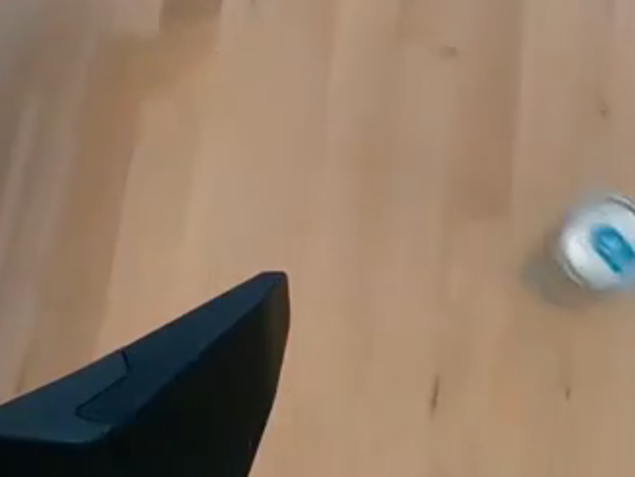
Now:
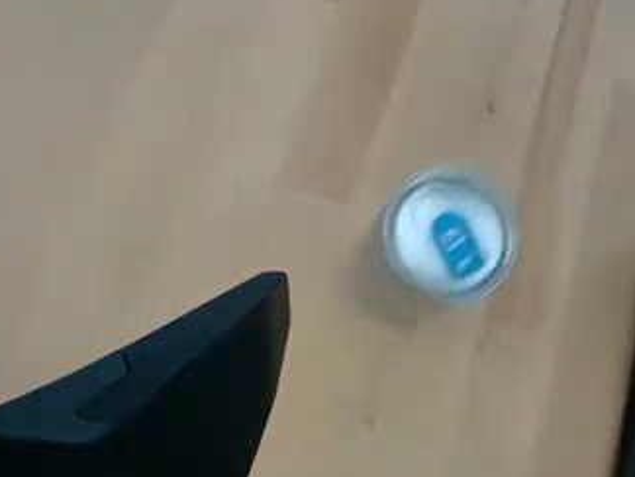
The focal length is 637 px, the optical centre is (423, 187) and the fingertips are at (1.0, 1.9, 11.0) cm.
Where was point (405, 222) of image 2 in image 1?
[570, 242]
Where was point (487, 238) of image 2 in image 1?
[634, 237]
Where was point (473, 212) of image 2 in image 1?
[618, 220]
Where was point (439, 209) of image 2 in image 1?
[593, 225]
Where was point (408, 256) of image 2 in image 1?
[579, 265]
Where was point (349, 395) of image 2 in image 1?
[547, 375]
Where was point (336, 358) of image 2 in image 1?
[531, 348]
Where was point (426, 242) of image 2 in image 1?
[590, 252]
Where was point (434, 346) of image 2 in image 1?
[608, 321]
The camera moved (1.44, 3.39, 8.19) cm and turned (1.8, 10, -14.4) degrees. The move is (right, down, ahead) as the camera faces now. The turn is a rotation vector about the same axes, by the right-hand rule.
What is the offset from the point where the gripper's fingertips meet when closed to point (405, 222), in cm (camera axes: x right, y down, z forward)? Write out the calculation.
In image 1: (570, 242)
Lens distortion: small
With the camera's turn undone = (570, 242) rotated by (-1.8, -10, 14.4) degrees = (438, 281)
Shift in y = 281 - 222 = 59 px
Pixels from centre = 281 - 187 = 94 px
Depth = (focal length * move down - pixels from centre * move ahead) / shift = (637 * 3.39 - 94 * 8.19) / 59 = (2159.43 - 769.86) / 59 = 1389.57 / 59 = 23.6 cm
Right of the camera = (x - centre x) * depth / focal length = (405 - 423) * 23.6 / 637 = -0.7 cm
Down from the camera = (y - centre y) * depth / focal length = (222 - 187) * 23.6 / 637 = 1.3 cm
From the fingertips = (right, down, depth) - fingertips = (-0.7, 1.3, 23.6) - (1.0, 1.9, 11.0) = (-1.7, -0.6, 12.6) cm
Between the fingers? no
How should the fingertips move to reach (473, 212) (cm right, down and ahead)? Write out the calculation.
In image 1: (618, 220)
Lens distortion: small
With the camera's turn undone = (618, 220) rotated by (-1.8, -10, 14.4) degrees = (487, 271)
Shift in y = 271 - 212 = 59 px
Pixels from centre = 271 - 187 = 84 px
Depth = (focal length * move down - pixels from centre * move ahead) / shift = (637 * 3.39 - 84 * 8.19) / 59 = (2159.43 - 687.96) / 59 = 1471.47 / 59 = 24.9 cm
Right of the camera = (x - centre x) * depth / focal length = (473 - 423) * 24.9 / 637 = 2.0 cm
Down from the camera = (y - centre y) * depth / focal length = (212 - 187) * 24.9 / 637 = 1.0 cm
From the fingertips = (right, down, depth) - fingertips = (2.0, 1.0, 24.9) - (1.0, 1.9, 11.0) = (1.0, -0.9, 13.9) cm
Between the fingers? no
